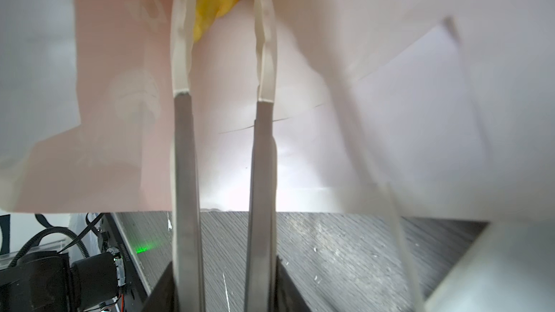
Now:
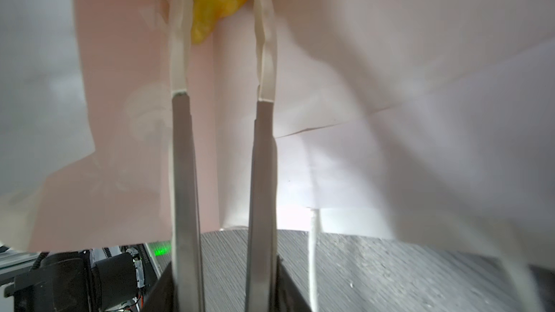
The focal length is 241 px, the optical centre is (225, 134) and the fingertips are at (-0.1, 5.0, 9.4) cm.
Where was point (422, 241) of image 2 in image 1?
[367, 211]
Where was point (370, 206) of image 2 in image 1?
[321, 186]
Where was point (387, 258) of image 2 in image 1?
[339, 228]
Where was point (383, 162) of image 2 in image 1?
[340, 145]
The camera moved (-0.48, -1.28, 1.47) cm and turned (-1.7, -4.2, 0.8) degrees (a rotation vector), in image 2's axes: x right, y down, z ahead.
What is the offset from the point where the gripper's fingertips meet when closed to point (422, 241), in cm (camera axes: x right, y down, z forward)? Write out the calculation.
In image 1: (367, 211)
Lens distortion: small
With the camera's turn undone = (367, 211) rotated by (1.7, 4.2, -0.8) degrees = (392, 204)
Parallax in y = 204 - 241 = -37 px
Pixels from centre = 204 - 134 = 70 px
Depth = (focal length · move down - pixels from centre · move ahead) / parallax = (241 · (-1.28) - 70 · 1.47) / (-37) = (-308.48 - 102.9) / (-37) = -411.38 / (-37) = 11.1 cm
Right of the camera ≈ 9.1 cm
Down from the camera ≈ 4.6 cm
Offset = (right, down, depth) - fingertips = (9.1, 4.6, 11.1) - (-0.1, 5.0, 9.4) = (9.2, -0.4, 1.7) cm
If I closed now, would that point be between the fingertips? no
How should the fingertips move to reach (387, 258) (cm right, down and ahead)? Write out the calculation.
In image 1: (339, 228)
Lens distortion: small
With the camera's turn undone = (339, 228) rotated by (1.7, 4.2, -0.8) degrees = (361, 222)
Parallax in y = 222 - 258 = -36 px
Pixels from centre = 222 - 134 = 88 px
Depth = (focal length · move down - pixels from centre · move ahead) / parallax = (241 · (-1.28) - 88 · 1.47) / (-36) = (-308.48 - 129.36) / (-36) = -437.84 / (-36) = 12.2 cm
Right of the camera ≈ 8.3 cm
Down from the camera ≈ 5.8 cm
Offset = (right, down, depth) - fingertips = (8.3, 5.8, 12.2) - (-0.1, 5.0, 9.4) = (8.4, 0.8, 2.8) cm
If I closed now, would that point be between the fingertips? no
